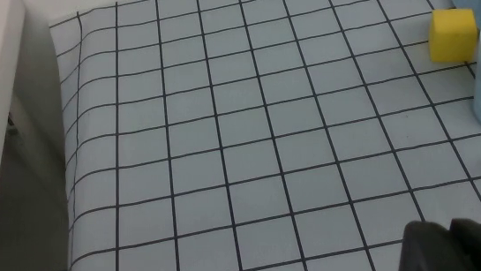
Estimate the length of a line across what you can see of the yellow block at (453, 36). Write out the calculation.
Real span: about 5.2 cm
Opposite edges: (453, 9), (453, 61)
Span in pixels = 61 - 9 = 52 px
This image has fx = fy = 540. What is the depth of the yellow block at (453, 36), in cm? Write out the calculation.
Depth = focal length * real span / span in pixels = 540 * 5.2 / 52 = 54.0 cm
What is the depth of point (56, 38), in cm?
69.4
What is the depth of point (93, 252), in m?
0.463
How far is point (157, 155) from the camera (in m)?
0.524
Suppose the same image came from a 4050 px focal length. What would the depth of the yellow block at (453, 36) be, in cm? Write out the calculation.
Depth = focal length * real span / span in pixels = 4050 * 5.2 / 52 = 405.0 cm
